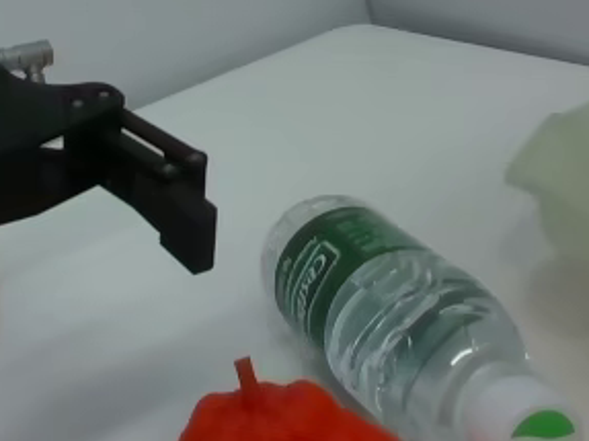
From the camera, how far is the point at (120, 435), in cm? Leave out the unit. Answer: 50.9
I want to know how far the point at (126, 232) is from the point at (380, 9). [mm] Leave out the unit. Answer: 365
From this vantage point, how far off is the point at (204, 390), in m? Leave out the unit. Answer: 0.524
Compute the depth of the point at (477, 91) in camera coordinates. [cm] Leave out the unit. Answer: 77.4
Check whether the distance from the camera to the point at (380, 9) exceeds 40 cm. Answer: Yes
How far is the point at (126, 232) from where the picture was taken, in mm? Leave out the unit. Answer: 708
